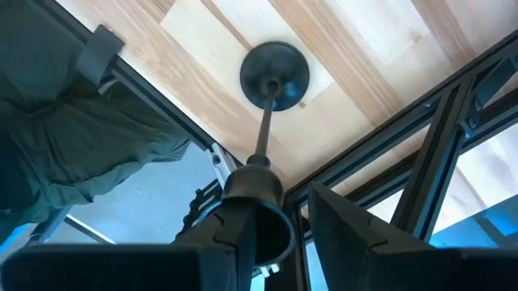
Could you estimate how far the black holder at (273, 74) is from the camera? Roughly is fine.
The camera sees the black holder at (273, 74) at a depth of 10 inches.
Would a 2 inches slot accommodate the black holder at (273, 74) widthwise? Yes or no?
No.
